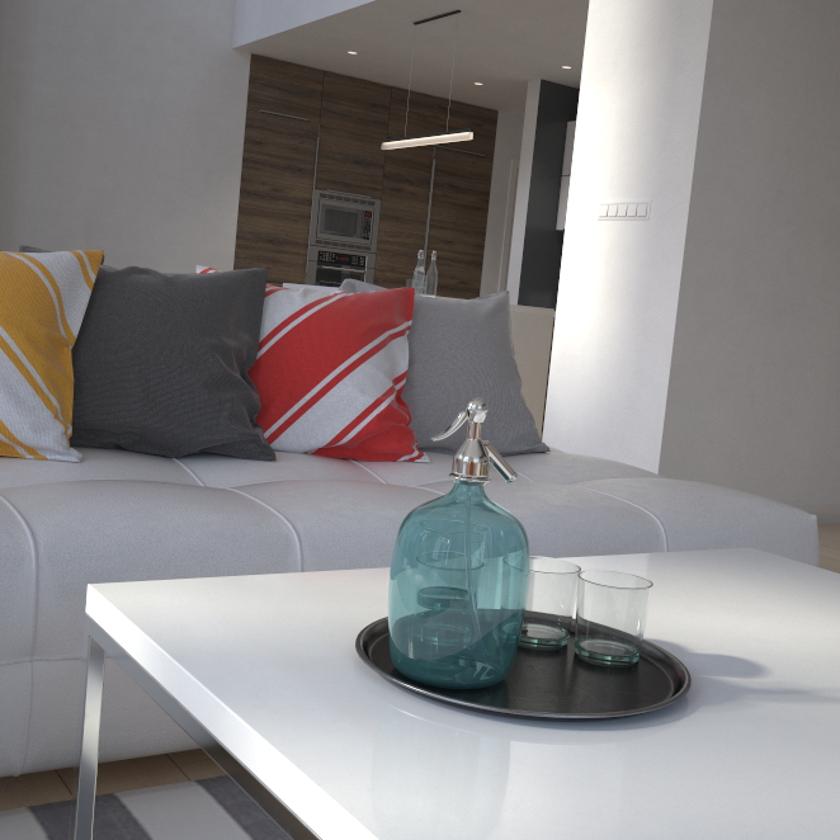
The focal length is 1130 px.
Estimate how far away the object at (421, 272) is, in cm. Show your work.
Edges: (423, 250), (418, 293)
Physical size ≈ 25.3 cm
Size in pixels = √((423 − 418)² + (293 − 250)²) = 43 px
Distance from the camera = focal length × physical size ÷ size in pixels = 1130 × 25.3 ÷ 43 = 664.9 cm
